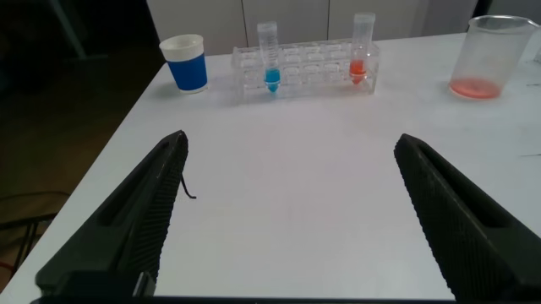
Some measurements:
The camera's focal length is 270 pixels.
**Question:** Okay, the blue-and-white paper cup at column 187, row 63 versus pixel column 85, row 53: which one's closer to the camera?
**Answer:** blue-and-white paper cup at column 187, row 63

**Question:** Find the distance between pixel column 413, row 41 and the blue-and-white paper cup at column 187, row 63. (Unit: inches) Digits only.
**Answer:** 20.0

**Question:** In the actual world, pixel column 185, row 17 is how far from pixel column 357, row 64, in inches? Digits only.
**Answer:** 39.7

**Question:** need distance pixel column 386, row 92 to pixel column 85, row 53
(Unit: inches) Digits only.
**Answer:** 136.2

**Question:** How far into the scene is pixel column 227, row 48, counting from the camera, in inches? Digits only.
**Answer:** 52.9

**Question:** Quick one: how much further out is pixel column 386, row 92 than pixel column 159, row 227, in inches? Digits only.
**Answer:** 15.1

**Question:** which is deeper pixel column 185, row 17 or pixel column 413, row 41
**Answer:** pixel column 185, row 17

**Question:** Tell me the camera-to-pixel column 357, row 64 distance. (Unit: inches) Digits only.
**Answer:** 17.5

